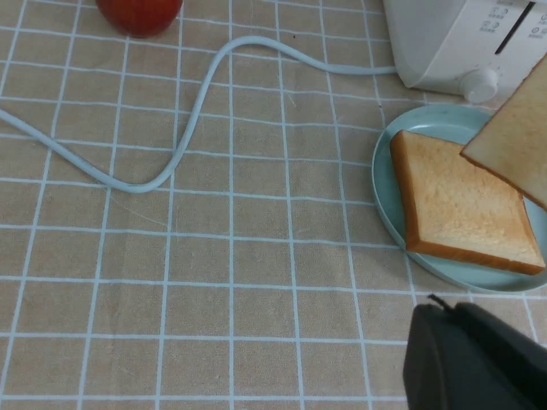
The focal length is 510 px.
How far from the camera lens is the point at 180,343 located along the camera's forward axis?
1.125 feet

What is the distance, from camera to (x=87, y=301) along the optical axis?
0.339 metres

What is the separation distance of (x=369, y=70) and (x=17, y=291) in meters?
0.368

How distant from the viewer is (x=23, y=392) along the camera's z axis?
0.991 feet

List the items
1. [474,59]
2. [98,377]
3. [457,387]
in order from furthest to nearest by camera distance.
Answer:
1. [474,59]
2. [98,377]
3. [457,387]

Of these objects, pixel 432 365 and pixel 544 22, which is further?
pixel 544 22

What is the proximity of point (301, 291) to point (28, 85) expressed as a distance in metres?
0.274

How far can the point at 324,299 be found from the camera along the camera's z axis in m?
0.389

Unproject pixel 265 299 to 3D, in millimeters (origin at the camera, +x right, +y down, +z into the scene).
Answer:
(-6, 70, 376)

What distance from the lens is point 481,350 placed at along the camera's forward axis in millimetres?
97

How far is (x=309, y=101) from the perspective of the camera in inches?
19.05

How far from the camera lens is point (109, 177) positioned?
38.2cm

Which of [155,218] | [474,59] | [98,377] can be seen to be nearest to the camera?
[98,377]

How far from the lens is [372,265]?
41.3 centimetres

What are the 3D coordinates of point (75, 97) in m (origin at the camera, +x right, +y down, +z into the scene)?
(-0.163, -0.089, 0.417)

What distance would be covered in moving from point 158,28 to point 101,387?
0.302 m

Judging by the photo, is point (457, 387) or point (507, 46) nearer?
point (457, 387)

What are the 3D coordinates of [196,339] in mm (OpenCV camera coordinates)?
(-52, 92, 347)

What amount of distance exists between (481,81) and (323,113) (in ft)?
0.454

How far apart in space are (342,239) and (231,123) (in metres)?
0.139

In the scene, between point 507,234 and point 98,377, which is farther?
point 507,234

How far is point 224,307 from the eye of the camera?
1.195 feet
